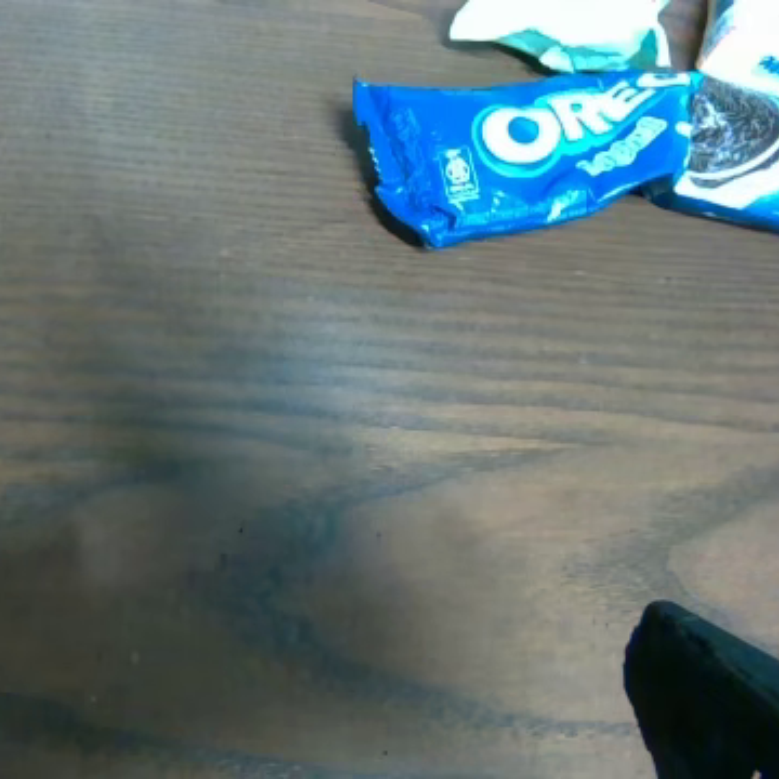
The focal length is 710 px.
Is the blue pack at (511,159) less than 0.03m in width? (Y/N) N
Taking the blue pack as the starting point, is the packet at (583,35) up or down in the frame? up
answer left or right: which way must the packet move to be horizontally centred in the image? left
